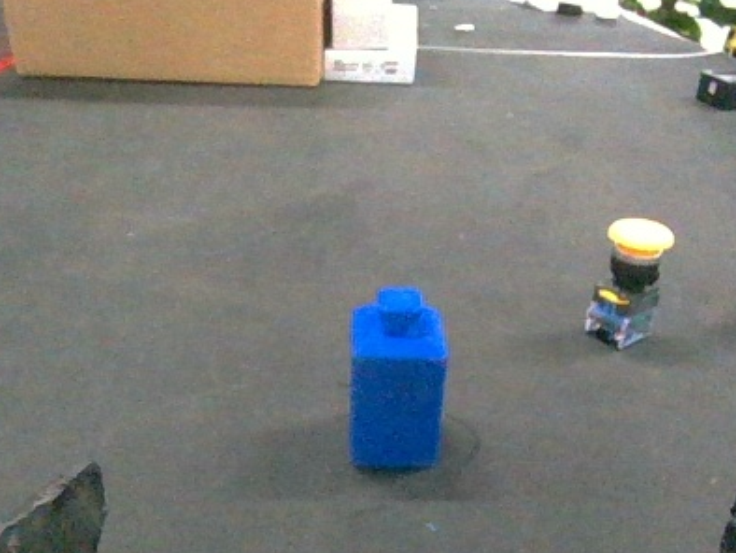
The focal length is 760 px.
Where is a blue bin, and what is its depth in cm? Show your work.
Location: (400, 346)
Edge pixels: (396, 468), (400, 289)
Size in the image = sqrt((400 - 396)^2 + (468 - 289)^2) = 179 px
Real size: about 9.5 cm
Depth = focal length * real size / size in the image = 760 * 9.5 / 179 = 40.3 cm
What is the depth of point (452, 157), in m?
0.871
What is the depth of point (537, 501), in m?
0.381
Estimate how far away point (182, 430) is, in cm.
42.4
